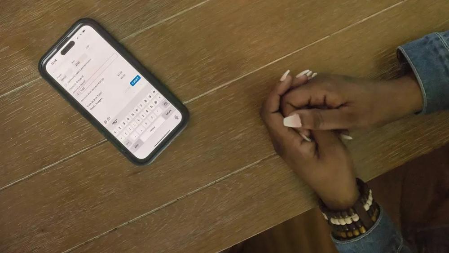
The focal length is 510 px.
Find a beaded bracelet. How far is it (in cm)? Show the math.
Location: (353, 215)
Endpoints: (332, 231), (373, 200)
Span in pixels = sqrt((373 - 332)**2 + (231 - 200)**2) = 51 px
True span ~ 5.2 cm
Distance from the camera = focal length * true span / span in pixels = 510 * 5.2 / 51 = 52.0 cm
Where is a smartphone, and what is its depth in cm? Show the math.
Location: (114, 91)
Endpoints: (59, 40), (169, 142)
Span in pixels = sqrt((169 - 59)**2 + (142 - 40)**2) = 150 px
True span ~ 15.2 cm
Distance from the camera = focal length * true span / span in pixels = 510 * 15.2 / 150 = 51.7 cm
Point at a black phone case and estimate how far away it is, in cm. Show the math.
Location: (134, 65)
Endpoints: (59, 39), (170, 140)
Span in pixels = sqrt((170 - 59)**2 + (140 - 39)**2) = 150 px
True span ~ 15.1 cm
Distance from the camera = focal length * true span / span in pixels = 510 * 15.1 / 150 = 51.3 cm
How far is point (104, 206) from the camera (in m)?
0.538
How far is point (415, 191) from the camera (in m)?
0.588
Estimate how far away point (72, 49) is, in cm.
51.0
